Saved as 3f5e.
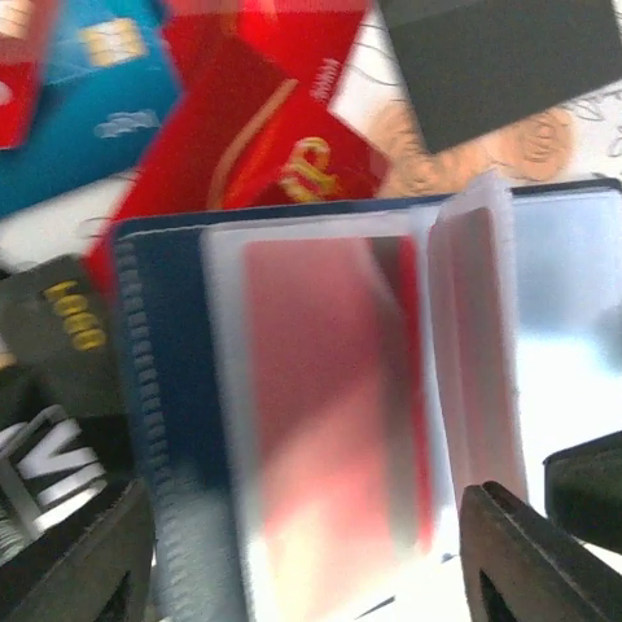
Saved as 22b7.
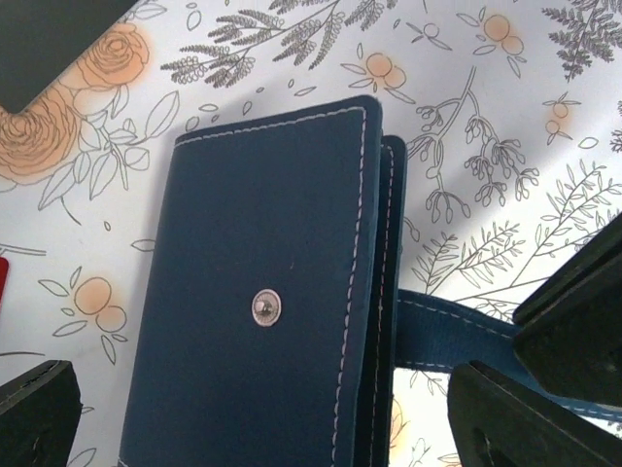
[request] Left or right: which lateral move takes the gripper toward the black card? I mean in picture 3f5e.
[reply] right
